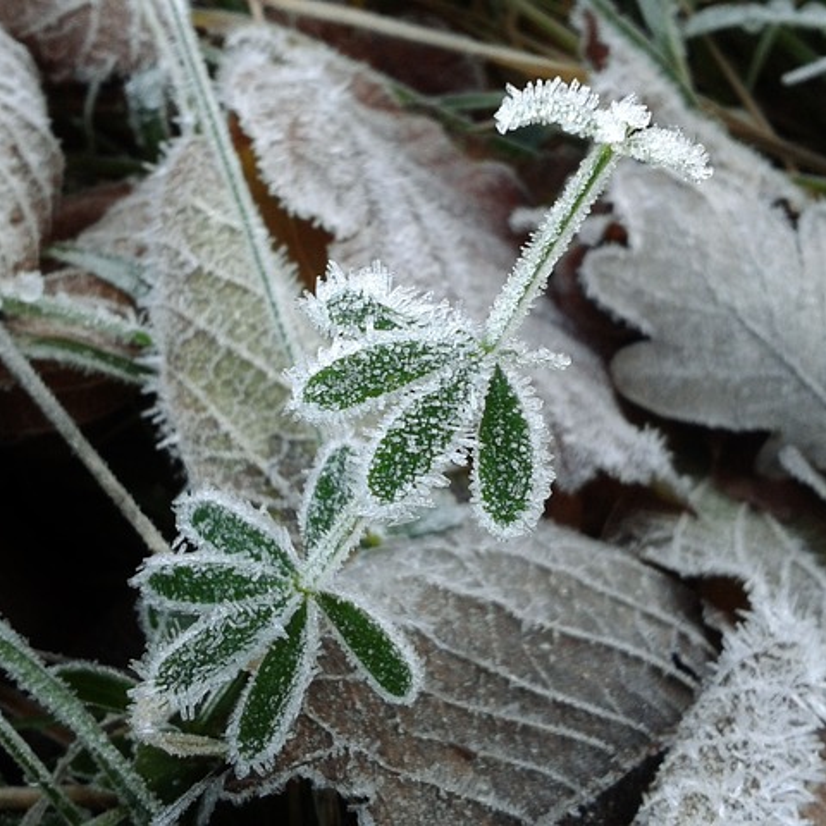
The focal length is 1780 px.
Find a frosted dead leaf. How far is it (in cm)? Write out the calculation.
Location: (417, 221)
Opposite edges: (241, 31), (661, 479)
Size in pixels = √((661 − 241)² + (479 − 31)²) = 614 px
Physical size ≈ 7.7 cm
Depth = focal length × physical size / size in pixels = 1780 × 7.7 / 614 = 22.3 cm
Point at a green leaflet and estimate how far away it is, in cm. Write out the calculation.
Location: (276, 692)
Opposite edges: (241, 771), (310, 604)
Size in pixels = √((310 − 241)² + (771 − 604)²) = 181 px
Physical size ≈ 1.7 cm
Depth = focal length × physical size / size in pixels = 1780 × 1.7 / 181 = 16.7 cm
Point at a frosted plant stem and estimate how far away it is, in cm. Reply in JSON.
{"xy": [71, 434], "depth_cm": 19.7}
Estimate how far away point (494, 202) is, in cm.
24.4
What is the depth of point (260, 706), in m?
0.168
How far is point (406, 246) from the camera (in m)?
0.217
